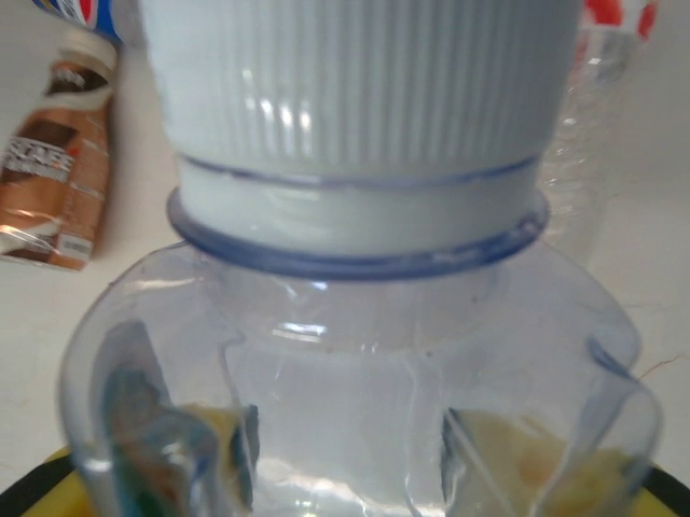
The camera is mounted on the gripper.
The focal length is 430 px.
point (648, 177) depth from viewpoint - 0.232 m
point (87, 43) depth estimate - 0.283 m
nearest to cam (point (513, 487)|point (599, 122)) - Point (513, 487)
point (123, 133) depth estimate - 0.308 m
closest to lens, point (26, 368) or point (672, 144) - Point (672, 144)
